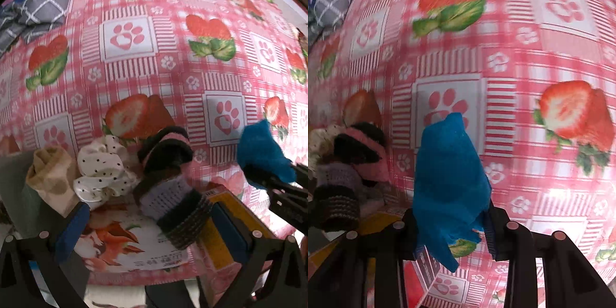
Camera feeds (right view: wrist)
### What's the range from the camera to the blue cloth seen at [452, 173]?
3.4 in or so.

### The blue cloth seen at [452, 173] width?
Around 1.7 in across.

